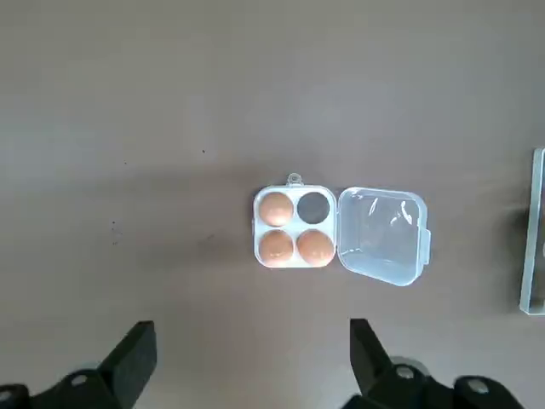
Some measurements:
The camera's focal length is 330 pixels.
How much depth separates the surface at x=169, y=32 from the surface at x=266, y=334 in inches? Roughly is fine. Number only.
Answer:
3
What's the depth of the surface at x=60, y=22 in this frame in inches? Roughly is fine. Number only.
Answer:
16
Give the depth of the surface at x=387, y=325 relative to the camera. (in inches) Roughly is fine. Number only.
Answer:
18
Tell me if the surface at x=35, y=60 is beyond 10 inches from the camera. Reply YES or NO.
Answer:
YES
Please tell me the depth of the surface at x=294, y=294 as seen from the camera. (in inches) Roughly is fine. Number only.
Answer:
18
